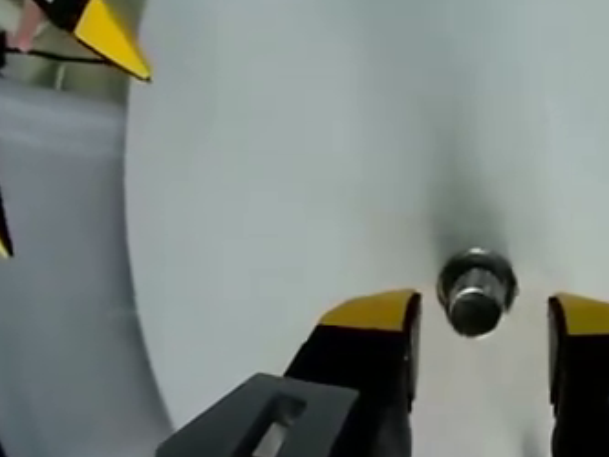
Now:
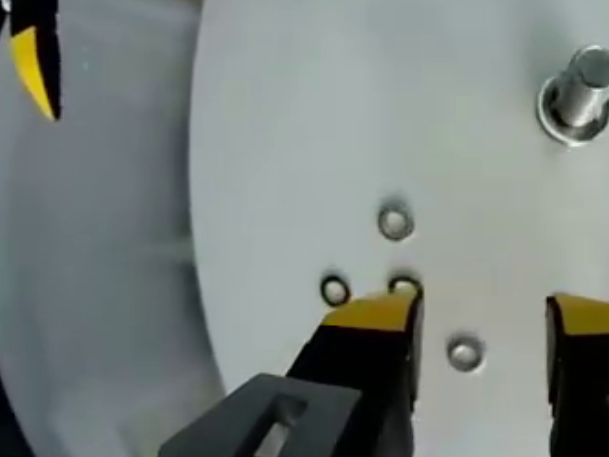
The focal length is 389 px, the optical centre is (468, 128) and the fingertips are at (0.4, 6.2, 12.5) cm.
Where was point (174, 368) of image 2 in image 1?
[139, 424]
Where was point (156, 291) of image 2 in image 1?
[116, 356]
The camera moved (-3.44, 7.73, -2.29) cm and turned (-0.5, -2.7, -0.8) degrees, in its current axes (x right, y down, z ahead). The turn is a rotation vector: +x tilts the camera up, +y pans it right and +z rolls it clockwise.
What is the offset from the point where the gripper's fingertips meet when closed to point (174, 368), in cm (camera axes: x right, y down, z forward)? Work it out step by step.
In image 1: (139, 424)
Lens distortion: too large to triangulate
Depth by eye: about 17.1 cm
Right of the camera: about -20.4 cm
Down from the camera: about 16.6 cm
From the fingertips = (right, down, depth) - fingertips = (-20.4, 16.6, 17.1) - (0.4, 6.2, 12.5) = (-20.8, 10.4, 4.6) cm
If I closed now, would that point be between the fingertips? no
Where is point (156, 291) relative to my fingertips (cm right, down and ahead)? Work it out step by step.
In image 1: (116, 356)
Lens distortion: too large to triangulate
Depth by eye: about 18.7 cm
Right of the camera: about -21.7 cm
Down from the camera: about 11.4 cm
From the fingertips = (right, down, depth) - fingertips = (-21.7, 11.4, 18.7) - (0.4, 6.2, 12.5) = (-22.1, 5.2, 6.2) cm
If I closed now, would that point be between the fingertips? no
